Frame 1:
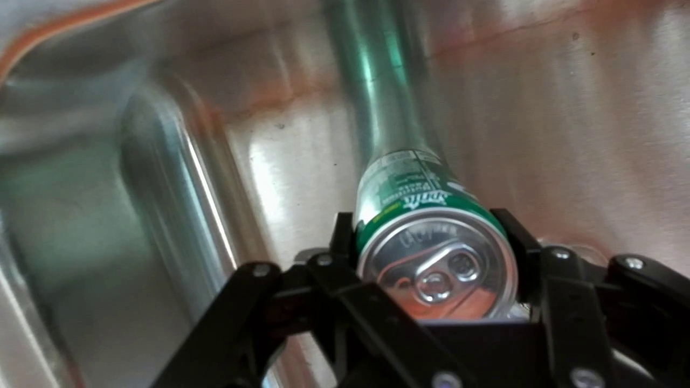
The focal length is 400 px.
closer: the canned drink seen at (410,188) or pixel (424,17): The canned drink seen at (410,188).
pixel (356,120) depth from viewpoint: 232 millimetres.
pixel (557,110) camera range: 222 millimetres.
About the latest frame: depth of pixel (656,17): 206 millimetres.
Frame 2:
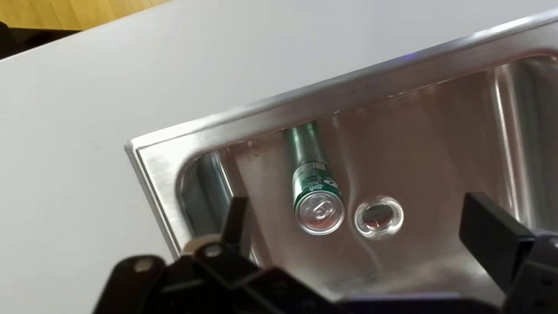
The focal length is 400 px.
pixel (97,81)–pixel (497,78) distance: 430 millimetres.
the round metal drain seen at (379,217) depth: 546 millimetres.
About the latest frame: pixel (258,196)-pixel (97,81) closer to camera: Pixel (97,81).
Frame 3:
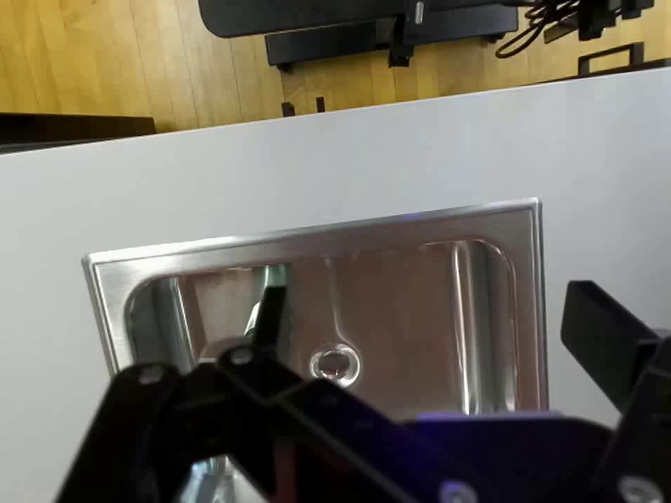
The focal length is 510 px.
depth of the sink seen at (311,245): 528 millimetres.
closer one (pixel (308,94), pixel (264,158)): Pixel (264,158).
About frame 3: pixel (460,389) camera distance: 685 millimetres.
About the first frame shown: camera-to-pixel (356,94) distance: 229 millimetres.
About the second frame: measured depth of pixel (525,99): 452 millimetres.
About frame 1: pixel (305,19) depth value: 210 millimetres.
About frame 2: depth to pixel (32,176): 412 millimetres.
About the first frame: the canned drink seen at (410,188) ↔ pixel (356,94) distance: 103 millimetres.
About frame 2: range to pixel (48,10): 1325 millimetres.
